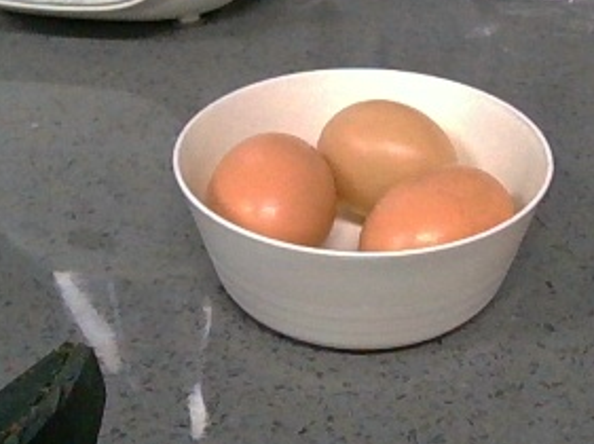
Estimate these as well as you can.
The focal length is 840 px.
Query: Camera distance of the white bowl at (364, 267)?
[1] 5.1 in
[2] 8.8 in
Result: 2
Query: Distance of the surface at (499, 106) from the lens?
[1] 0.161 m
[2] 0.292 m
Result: 2
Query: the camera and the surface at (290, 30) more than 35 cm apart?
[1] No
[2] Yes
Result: 2
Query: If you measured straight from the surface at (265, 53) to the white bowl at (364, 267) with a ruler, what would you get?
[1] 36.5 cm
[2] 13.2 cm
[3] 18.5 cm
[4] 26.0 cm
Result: 4
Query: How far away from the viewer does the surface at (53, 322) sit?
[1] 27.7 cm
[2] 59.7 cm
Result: 1
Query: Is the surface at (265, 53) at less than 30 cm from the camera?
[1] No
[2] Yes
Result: 1
